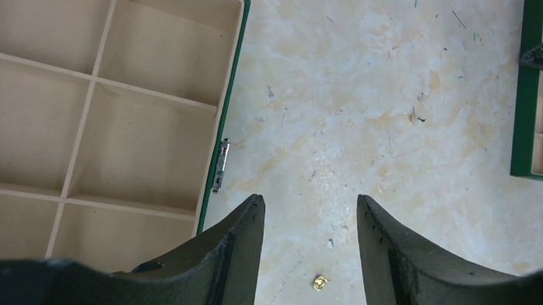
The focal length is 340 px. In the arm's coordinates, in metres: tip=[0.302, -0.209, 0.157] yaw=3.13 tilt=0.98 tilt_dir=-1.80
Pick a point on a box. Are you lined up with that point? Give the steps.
Box: at (108, 47)
Spot straight below the gripper: (259, 195)
Offset right in the image ~ -0.109 m
Offset up in the image ~ 0.101 m
Image right, in the arm's axes = (cos(yaw), sin(yaw)) = (cos(3.13), sin(3.13)) = (-1.000, 0.012)
Image up, in the arm's axes = (-sin(yaw), cos(yaw)) = (-0.012, -1.000)
Move = offset right * image right + offset up * image up = -0.109 * (-1.000, 0.012) + 0.101 * (-0.012, -1.000) = (0.108, -0.102) m
New position = tip + move = (0.302, -0.209) + (0.108, -0.102) = (0.410, -0.311) m
Length of the move = sqrt(0.108**2 + (-0.102)**2) = 0.149 m
Lined up (within 0.02 m)? 0.149 >= 0.02, so no
